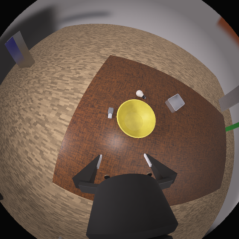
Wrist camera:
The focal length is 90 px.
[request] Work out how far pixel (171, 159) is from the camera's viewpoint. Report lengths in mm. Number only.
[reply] 278
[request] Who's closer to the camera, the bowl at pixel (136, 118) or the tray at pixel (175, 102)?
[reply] bowl
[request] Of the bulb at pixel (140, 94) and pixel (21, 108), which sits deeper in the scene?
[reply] pixel (21, 108)
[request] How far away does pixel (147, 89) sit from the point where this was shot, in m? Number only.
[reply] 0.365
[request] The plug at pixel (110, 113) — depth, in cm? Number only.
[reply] 29.5
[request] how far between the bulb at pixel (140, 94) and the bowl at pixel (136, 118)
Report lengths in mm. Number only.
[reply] 96
